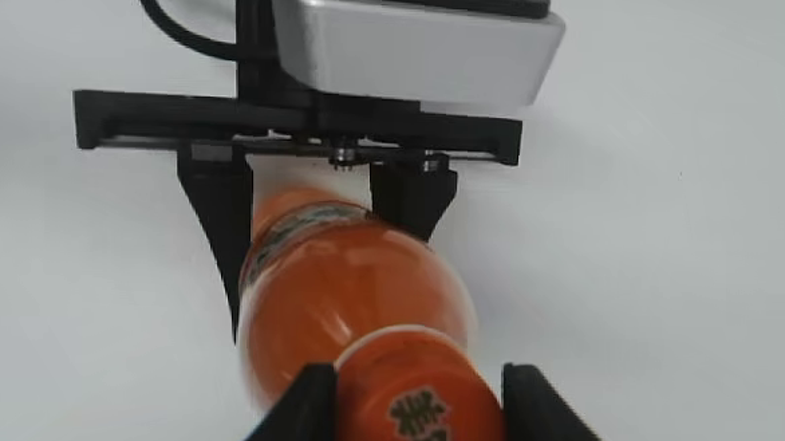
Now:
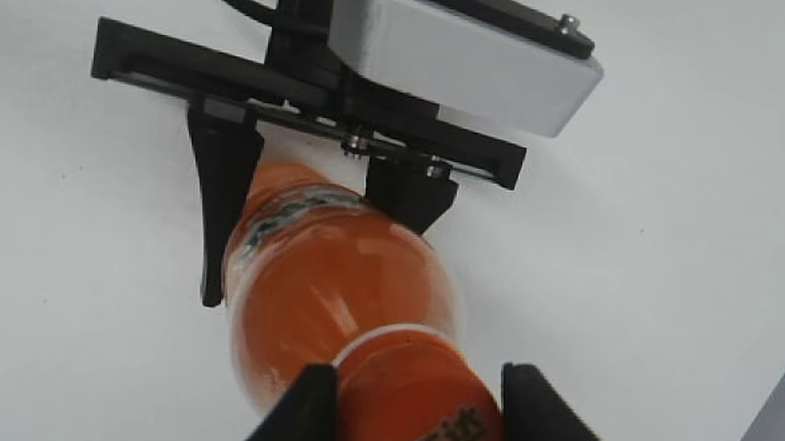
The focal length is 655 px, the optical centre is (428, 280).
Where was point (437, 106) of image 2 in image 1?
[416, 101]
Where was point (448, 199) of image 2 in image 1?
[450, 189]
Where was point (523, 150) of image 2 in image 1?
[519, 123]
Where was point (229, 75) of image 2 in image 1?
[206, 117]
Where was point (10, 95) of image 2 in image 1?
[23, 183]
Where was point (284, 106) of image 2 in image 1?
[269, 135]
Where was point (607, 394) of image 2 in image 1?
[669, 349]
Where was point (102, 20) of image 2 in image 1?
[76, 93]
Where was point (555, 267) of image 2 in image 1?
[586, 232]
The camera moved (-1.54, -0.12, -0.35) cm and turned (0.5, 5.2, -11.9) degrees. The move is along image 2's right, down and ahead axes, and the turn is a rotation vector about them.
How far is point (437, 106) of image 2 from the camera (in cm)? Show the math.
Same point in image 1: (416, 101)
Lens distortion: small
Without the rotation = (416, 101) rotated by (-0.5, -5.2, 11.9) degrees = (394, 102)
Disparity in x = 394 - 437 = -43 px
Pixels from centre = 394 - 428 = -34 px
Depth = (focal length * move right - pixels from centre * move ahead) / disparity = (655 * (-1.54) - (-34) * (-0.35)) / (-43) = (-1008.7 - 11.9) / (-43) = -1020.6 / (-43) = 23.7 cm
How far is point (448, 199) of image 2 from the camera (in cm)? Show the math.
Same point in image 1: (450, 189)
Lens distortion: small
Without the rotation = (450, 189) rotated by (-0.5, -5.2, 11.9) degrees = (409, 195)
Disparity in x = 409 - 448 = -39 px
Pixels from centre = 409 - 428 = -19 px
Depth = (focal length * move right - pixels from centre * move ahead) / disparity = (655 * (-1.54) - (-19) * (-0.35)) / (-39) = (-1008.7 - 6.65) / (-39) = -1015.35 / (-39) = 26.0 cm
